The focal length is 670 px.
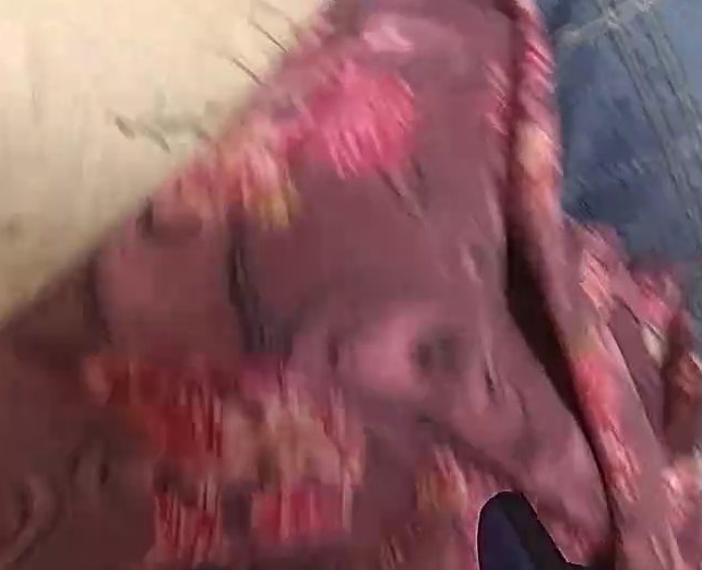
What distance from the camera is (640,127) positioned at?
327 mm

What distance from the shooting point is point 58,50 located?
0.154 meters

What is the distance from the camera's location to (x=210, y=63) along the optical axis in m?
0.191

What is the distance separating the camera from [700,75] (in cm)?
31.0

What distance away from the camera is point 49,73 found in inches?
5.93

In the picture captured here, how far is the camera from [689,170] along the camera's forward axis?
34.0 centimetres

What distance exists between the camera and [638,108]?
1.055 ft

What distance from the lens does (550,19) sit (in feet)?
0.974

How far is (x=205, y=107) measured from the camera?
0.186 metres
